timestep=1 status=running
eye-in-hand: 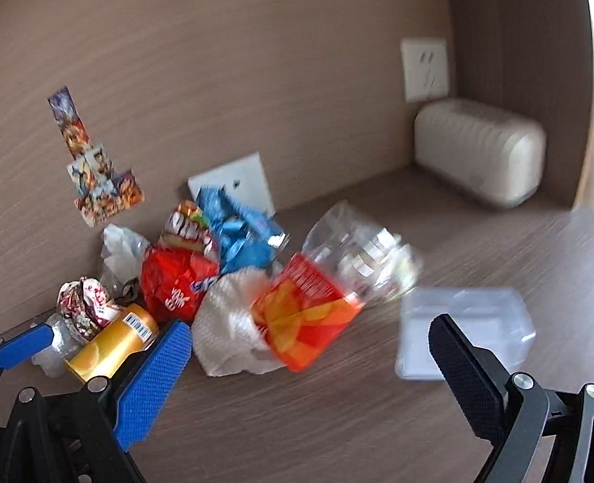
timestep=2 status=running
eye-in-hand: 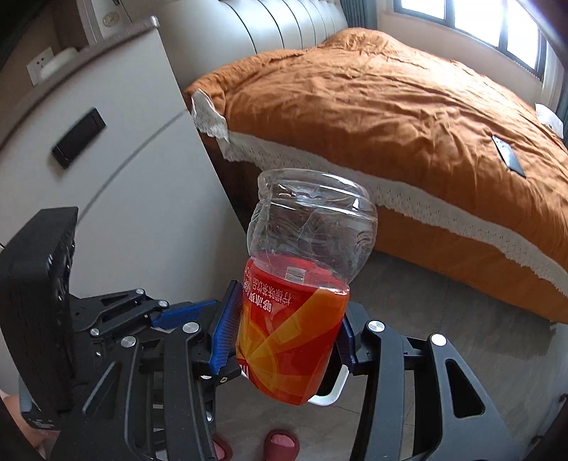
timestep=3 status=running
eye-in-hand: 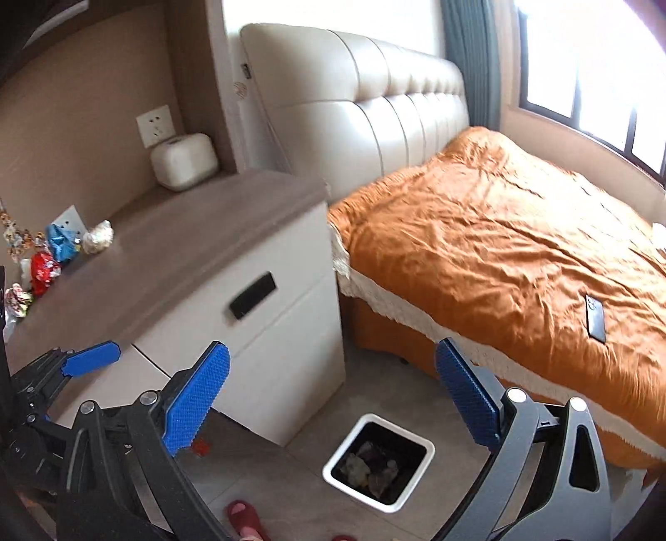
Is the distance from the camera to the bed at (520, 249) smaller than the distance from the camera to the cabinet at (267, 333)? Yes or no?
no
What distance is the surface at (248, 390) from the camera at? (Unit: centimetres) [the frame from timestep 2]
55.4
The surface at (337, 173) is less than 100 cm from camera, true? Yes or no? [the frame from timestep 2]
yes
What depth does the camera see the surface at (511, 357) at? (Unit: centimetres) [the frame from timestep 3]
47.3
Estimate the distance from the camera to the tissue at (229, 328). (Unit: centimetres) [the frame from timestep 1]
20.7
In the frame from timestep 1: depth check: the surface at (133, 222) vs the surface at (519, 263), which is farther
surface at (133, 222)
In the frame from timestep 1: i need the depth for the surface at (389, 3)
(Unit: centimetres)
26.9
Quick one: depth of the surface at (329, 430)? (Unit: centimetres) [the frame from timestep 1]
15.8
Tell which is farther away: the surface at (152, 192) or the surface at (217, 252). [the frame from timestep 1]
surface at (152, 192)
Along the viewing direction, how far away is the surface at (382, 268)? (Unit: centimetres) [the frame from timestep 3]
63.6
